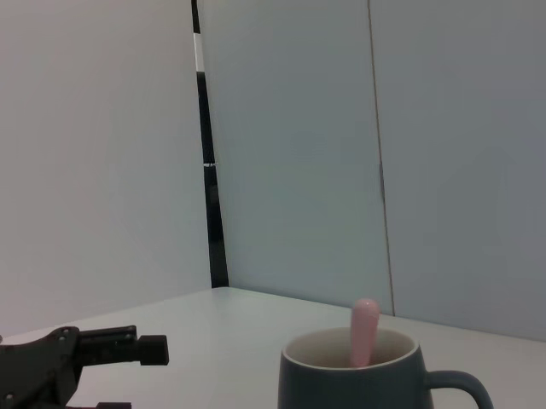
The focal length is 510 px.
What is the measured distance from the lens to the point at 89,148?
823 millimetres

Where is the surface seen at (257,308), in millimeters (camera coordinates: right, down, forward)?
(-33, 157, 789)

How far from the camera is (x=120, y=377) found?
54.4cm

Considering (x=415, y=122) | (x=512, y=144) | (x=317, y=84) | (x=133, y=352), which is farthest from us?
(x=317, y=84)

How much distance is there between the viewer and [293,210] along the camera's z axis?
2.683ft

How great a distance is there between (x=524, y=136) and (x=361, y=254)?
0.880ft

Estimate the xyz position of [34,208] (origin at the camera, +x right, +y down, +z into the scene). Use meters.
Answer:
(-0.361, 0.004, 0.770)

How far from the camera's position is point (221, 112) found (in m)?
0.94

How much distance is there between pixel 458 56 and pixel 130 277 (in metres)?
0.60

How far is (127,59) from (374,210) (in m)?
0.49

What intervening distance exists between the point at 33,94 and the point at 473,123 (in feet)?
2.01

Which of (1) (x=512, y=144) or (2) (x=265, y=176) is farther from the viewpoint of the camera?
(2) (x=265, y=176)

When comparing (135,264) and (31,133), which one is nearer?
(31,133)

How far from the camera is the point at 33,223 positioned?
0.77 metres

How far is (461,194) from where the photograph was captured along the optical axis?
587 mm

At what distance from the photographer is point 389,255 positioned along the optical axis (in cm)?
67.7

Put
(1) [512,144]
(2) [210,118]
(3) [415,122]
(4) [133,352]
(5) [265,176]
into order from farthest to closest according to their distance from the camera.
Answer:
(2) [210,118], (5) [265,176], (3) [415,122], (1) [512,144], (4) [133,352]

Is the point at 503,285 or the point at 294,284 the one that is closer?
the point at 503,285

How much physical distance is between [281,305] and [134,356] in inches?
18.42

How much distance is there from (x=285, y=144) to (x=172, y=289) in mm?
333

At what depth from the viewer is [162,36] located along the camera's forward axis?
2.983 feet

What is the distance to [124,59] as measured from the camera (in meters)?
0.86

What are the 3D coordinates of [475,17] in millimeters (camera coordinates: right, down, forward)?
(209, -201, 555)
